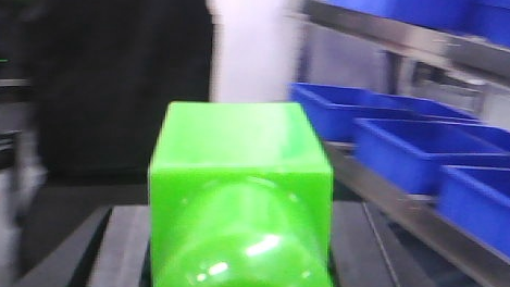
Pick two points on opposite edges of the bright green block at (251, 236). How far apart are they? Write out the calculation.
Real size ≈ 2.9 cm
Endpoints: (150, 236), (330, 236)
Apparent size = 330 − 150 = 180 px
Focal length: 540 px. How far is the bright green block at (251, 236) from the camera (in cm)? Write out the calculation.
Distance = focal length × real size ÷ apparent size = 540 × 2.9 ÷ 180 = 8.7 cm
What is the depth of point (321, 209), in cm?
8.7
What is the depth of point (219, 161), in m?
0.088
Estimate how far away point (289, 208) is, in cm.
8.3
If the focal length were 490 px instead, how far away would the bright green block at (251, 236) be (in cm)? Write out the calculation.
Distance = focal length × real size ÷ apparent size = 490 × 2.9 ÷ 180 = 7.9 cm
